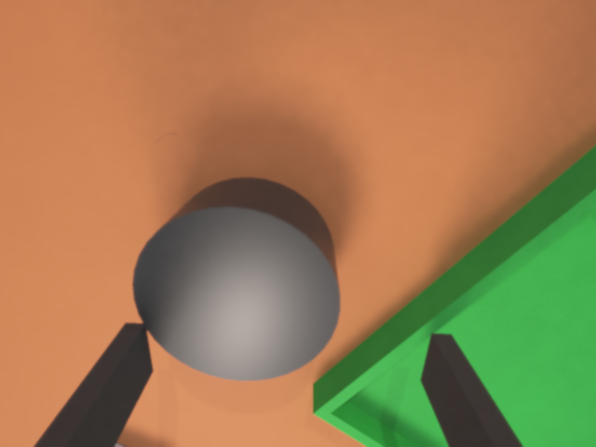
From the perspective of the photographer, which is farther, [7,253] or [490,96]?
[7,253]

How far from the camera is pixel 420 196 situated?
0.10 m

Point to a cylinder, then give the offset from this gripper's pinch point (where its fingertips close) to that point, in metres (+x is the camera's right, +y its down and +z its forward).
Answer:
(240, 281), offset (-0.012, -0.024, -0.015)

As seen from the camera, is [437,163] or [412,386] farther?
[412,386]

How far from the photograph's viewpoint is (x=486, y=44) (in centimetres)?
8.7

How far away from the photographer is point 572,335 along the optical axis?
0.387 ft

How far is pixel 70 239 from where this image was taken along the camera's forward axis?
4.51 inches

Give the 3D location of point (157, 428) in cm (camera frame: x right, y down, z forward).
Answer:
(-6.5, 9.5, 15.2)

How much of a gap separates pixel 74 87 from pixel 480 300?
0.473ft

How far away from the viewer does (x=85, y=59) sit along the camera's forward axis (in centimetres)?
9.2

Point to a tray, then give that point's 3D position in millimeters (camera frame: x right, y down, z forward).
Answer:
(551, 319), at (88, 33, 116)

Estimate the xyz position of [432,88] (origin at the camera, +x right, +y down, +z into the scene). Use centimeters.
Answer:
(3.7, -3.7, 9.1)

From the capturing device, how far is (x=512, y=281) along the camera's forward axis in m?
0.11

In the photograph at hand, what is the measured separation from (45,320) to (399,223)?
0.460 ft

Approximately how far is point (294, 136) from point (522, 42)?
0.209 ft

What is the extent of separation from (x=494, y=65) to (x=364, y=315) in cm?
8.7

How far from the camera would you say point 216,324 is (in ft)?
0.30

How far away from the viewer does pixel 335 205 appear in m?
0.11
